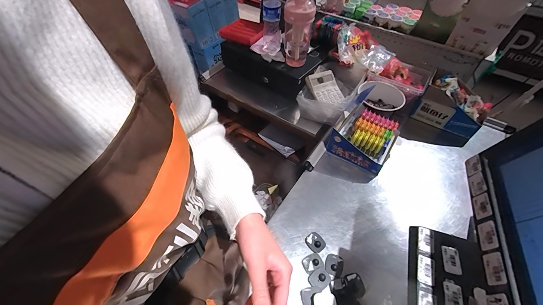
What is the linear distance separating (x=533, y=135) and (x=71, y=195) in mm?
458

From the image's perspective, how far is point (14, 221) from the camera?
0.482 feet

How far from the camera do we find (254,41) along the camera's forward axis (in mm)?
969

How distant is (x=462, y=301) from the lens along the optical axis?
0.291 metres

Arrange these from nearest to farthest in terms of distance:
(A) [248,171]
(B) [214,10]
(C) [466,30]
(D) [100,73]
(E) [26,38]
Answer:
(E) [26,38], (D) [100,73], (A) [248,171], (C) [466,30], (B) [214,10]

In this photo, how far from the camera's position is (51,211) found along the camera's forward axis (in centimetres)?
15.3

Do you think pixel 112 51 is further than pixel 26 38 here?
Yes

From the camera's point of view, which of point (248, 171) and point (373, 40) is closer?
point (248, 171)

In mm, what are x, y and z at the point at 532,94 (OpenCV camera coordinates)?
(1150, -255, 1029)

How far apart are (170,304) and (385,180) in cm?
76.8

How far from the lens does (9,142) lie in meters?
0.140

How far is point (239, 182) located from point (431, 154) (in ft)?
2.384

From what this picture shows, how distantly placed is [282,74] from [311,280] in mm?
678

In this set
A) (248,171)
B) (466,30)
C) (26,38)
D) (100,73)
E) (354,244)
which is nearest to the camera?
(26,38)

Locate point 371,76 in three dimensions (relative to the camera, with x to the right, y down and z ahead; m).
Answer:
(0.366, -0.277, 0.850)

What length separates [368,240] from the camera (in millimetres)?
594

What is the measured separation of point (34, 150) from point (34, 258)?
0.071 meters

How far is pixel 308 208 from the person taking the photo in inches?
25.46

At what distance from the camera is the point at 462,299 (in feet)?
0.959

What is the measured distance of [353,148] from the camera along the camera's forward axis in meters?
0.695

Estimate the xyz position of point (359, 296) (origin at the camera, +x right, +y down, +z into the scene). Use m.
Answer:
(0.195, 0.319, 0.515)

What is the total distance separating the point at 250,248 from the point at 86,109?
0.218 metres

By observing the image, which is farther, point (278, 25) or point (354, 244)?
point (278, 25)
